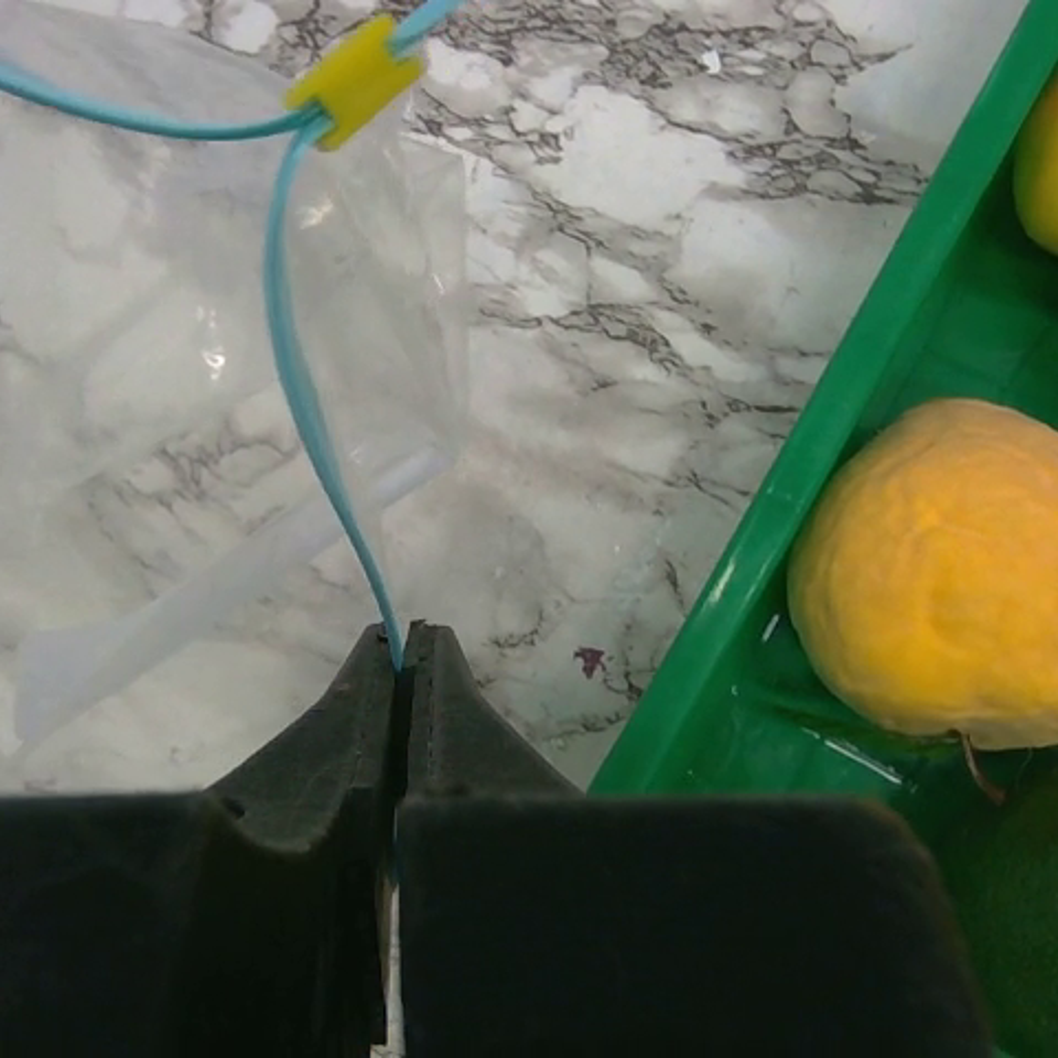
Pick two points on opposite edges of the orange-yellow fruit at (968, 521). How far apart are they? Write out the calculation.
Physical span ~ 7.7 cm
Endpoints: (968, 400), (968, 737)
Span in pixels = 737 - 400 = 337 px
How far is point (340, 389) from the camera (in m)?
0.295
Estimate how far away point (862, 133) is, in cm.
26.3
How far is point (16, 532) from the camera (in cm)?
32.2
